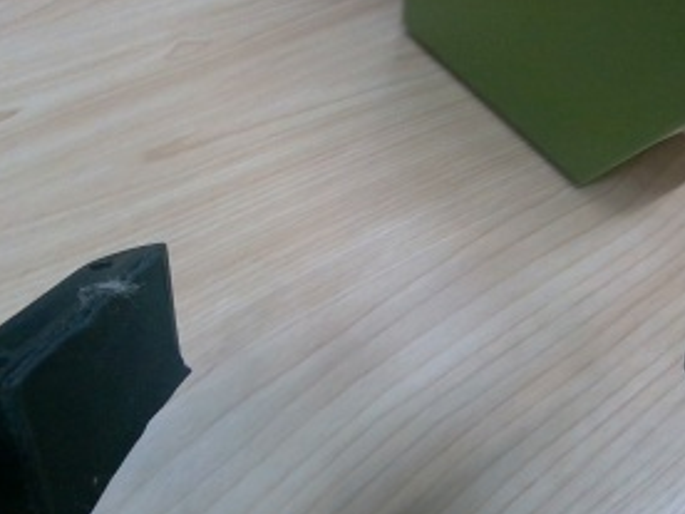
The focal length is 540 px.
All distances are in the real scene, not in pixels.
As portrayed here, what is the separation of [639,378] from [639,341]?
0.042ft

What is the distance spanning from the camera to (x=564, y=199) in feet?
0.633

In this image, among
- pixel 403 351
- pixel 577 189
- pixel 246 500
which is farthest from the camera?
pixel 577 189

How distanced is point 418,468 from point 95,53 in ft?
0.738

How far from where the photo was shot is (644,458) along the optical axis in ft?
0.461

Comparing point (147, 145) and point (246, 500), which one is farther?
point (147, 145)

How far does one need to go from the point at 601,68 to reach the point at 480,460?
123mm

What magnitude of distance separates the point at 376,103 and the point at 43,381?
0.610 feet

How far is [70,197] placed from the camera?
20.1 centimetres

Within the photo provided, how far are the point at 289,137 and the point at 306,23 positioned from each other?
0.258 feet

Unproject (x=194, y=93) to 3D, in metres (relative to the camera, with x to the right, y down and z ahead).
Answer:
(-0.062, -0.070, 0.232)

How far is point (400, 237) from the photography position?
186 millimetres

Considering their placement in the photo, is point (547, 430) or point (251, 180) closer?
point (547, 430)

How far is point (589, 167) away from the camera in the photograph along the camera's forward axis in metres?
0.184

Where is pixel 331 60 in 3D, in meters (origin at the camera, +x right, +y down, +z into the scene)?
(-0.005, -0.088, 0.242)

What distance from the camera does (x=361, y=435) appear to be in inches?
5.84

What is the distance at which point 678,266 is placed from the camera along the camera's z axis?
0.573 ft

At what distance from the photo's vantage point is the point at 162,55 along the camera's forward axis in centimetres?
24.7

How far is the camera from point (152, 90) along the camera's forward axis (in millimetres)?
234

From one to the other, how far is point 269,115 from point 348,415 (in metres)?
0.129

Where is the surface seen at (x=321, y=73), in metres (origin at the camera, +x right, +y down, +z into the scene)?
(-0.009, -0.081, 0.238)

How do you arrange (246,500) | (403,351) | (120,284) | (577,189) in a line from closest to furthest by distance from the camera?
(120,284)
(246,500)
(403,351)
(577,189)
